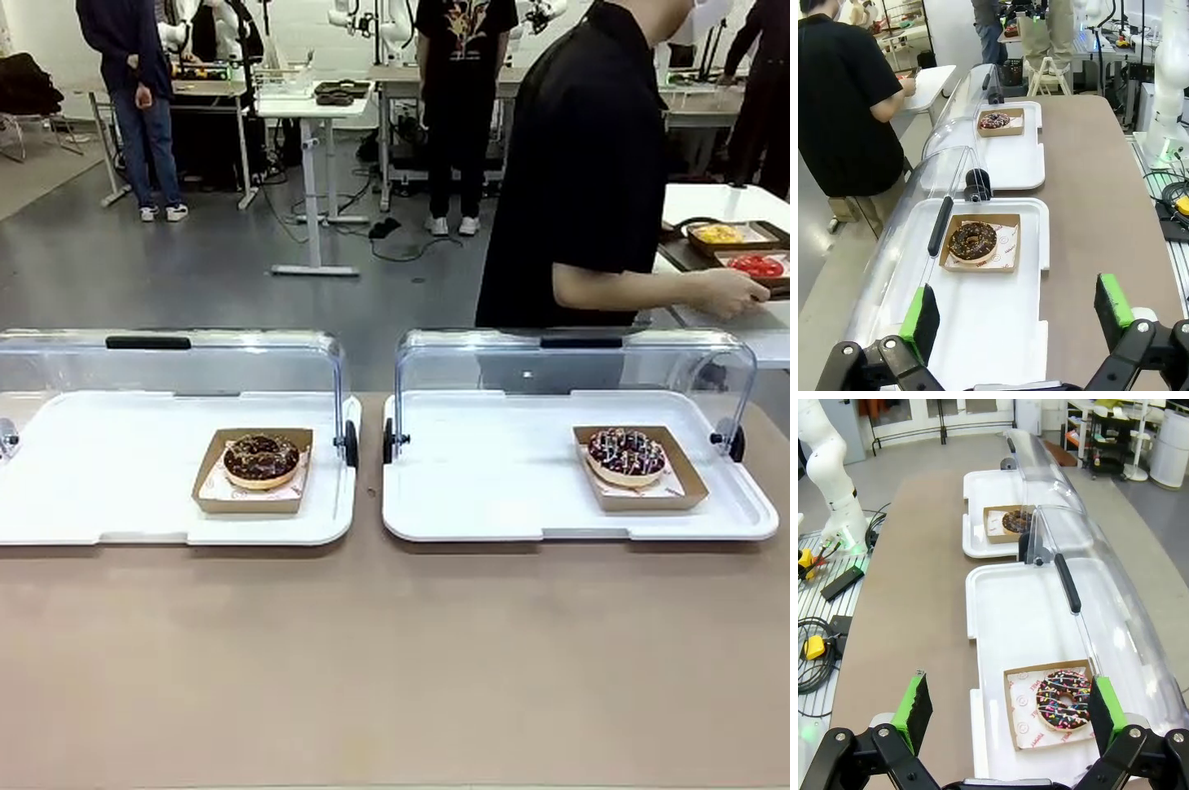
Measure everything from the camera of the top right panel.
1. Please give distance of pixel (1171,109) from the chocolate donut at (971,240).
About 86.4 centimetres
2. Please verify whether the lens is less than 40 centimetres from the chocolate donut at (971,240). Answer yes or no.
No
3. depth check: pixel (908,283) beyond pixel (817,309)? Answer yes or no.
No
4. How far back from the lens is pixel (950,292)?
About 48.8 centimetres
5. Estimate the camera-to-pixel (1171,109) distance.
About 91.0 centimetres
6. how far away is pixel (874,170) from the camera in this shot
About 86.8 centimetres
